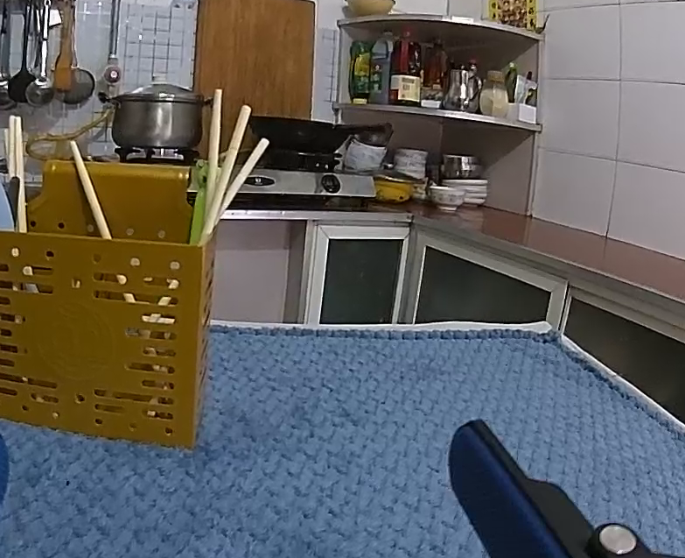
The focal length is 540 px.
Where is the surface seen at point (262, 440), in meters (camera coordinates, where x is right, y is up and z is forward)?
(-0.049, -0.104, 0.335)

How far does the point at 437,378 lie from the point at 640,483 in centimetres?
20.5

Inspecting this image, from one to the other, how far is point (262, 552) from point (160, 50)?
1662mm

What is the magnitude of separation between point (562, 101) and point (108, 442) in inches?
69.51

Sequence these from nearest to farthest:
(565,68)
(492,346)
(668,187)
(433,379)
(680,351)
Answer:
(433,379) < (492,346) < (680,351) < (668,187) < (565,68)

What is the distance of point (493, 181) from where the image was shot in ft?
6.350

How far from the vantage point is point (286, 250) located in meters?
1.387

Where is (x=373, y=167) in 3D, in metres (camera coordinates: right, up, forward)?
(0.114, 0.387, 1.871)

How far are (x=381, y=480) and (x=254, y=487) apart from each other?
0.078 m

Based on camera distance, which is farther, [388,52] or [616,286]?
[388,52]

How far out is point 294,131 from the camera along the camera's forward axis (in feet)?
4.764

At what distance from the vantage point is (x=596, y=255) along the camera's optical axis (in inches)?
45.92

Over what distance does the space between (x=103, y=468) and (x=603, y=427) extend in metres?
0.379

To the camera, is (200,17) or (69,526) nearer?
(69,526)

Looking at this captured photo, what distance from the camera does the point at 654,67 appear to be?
1.324 meters

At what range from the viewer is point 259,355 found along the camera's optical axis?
0.462m

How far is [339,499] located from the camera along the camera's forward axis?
0.288 meters

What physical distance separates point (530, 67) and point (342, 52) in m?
0.695

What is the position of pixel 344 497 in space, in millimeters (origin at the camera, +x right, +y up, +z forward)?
(5, -123, 290)

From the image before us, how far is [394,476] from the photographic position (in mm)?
316

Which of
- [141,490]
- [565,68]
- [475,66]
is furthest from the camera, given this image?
[475,66]

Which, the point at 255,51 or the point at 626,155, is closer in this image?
the point at 626,155

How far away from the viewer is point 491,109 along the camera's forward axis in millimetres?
1697
